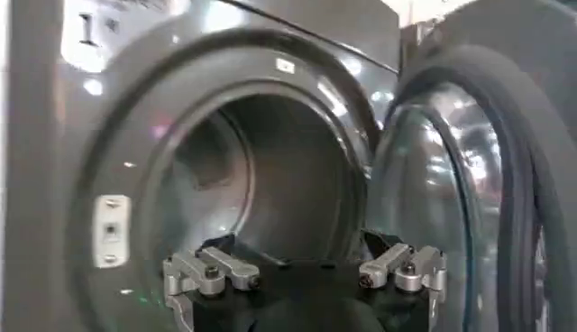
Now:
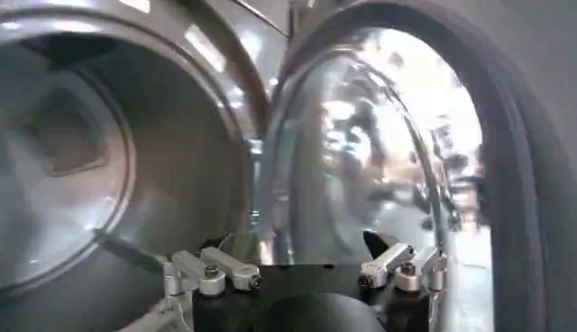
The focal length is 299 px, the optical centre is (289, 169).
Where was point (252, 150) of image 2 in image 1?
[365, 174]
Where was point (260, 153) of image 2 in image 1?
[371, 177]
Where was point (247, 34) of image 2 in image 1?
[364, 78]
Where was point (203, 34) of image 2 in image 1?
[329, 82]
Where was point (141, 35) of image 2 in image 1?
[287, 89]
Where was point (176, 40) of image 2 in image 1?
[310, 89]
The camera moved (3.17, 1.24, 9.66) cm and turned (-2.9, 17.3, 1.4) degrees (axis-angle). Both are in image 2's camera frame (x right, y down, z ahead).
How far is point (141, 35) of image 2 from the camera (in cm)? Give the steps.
Same point in image 1: (287, 89)
Lens distortion: small
Without the rotation = (287, 89) rotated by (2.9, -17.3, -1.4) degrees = (191, 69)
Parallax in x = 191 - 141 = 50 px
Pixels from centre = 191 - 289 = -98 px
Depth = (focal length * move right - pixels from centre * move ahead) / parallax = (299 * 3.17 - (-98) * 9.66) / 50 = (947.83 - (-946.68)) / 50 = 1894.51 / 50 = 37.9 cm
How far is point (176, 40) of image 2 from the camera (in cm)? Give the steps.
Same point in image 1: (310, 89)
Lens distortion: small
Without the rotation = (310, 89) rotated by (2.9, -17.3, -1.4) degrees = (216, 71)
Parallax in x = 216 - 176 = 40 px
Pixels from centre = 216 - 289 = -73 px
Depth = (focal length * move right - pixels from centre * move ahead) / parallax = (299 * 3.17 - (-73) * 9.66) / 40 = (947.83 - (-705.18)) / 40 = 1653.01 / 40 = 41.3 cm
